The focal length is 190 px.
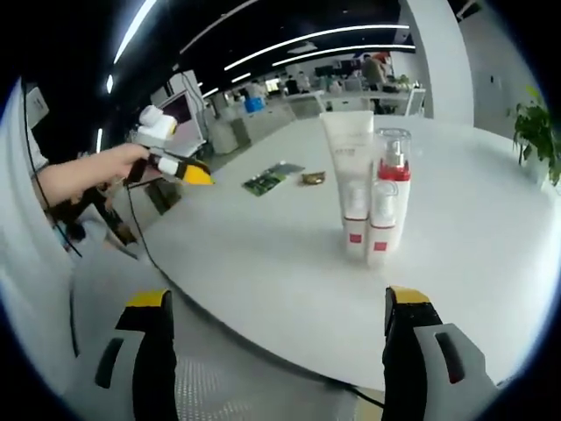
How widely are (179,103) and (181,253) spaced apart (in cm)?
60.9

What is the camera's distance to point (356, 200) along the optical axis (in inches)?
7.14

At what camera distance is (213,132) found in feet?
11.201

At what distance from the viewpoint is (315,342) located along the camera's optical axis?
0.550 feet

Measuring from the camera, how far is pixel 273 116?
2570 millimetres

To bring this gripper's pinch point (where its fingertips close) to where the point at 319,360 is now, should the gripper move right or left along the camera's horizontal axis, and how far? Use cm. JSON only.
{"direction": "right", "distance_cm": 3.4}

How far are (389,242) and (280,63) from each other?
239.30 inches

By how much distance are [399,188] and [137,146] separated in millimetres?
403

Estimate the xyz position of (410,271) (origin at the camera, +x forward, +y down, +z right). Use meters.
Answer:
(0.193, 0.081, 0.178)

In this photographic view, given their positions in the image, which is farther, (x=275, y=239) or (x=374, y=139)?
(x=275, y=239)

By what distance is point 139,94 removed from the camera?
48.5 centimetres

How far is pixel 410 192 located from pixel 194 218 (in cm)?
52.9

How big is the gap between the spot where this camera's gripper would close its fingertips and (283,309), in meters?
0.111

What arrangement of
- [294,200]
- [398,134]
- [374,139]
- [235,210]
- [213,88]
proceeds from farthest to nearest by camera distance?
[213,88], [235,210], [294,200], [374,139], [398,134]

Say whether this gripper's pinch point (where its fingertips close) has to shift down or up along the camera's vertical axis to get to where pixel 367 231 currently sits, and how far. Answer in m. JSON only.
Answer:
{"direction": "up", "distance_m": 0.032}

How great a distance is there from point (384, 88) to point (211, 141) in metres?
3.506

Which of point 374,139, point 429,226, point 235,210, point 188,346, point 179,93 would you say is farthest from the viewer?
point 179,93

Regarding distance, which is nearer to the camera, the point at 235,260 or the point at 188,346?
the point at 188,346

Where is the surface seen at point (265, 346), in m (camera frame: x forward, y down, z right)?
(0.177, 0.160, -0.015)

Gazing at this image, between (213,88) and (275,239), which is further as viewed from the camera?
(213,88)

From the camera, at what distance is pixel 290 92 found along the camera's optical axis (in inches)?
191.55

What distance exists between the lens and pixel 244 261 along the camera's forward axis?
0.300 meters

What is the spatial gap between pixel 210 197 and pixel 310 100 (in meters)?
1.736

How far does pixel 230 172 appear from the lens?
26.39 inches

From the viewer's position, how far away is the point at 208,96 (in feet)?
15.397

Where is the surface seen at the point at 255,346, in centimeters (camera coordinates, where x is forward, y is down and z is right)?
(18.2, 16.5, -2.7)

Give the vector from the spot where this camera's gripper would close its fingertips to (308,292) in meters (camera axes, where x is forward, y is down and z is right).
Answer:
(0.097, 0.052, 0.028)
